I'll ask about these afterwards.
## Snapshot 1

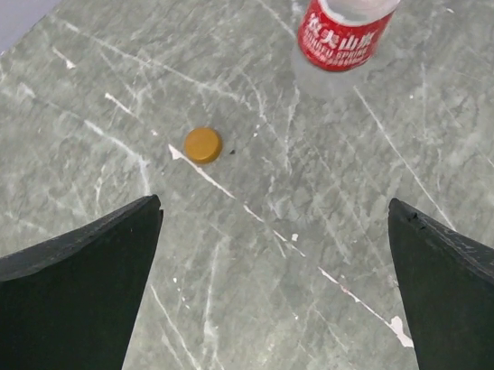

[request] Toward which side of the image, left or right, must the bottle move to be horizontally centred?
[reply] left
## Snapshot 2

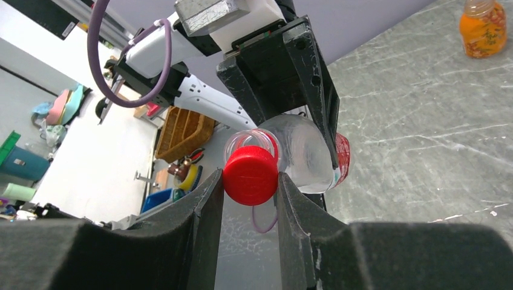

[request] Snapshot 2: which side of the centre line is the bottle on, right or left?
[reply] right
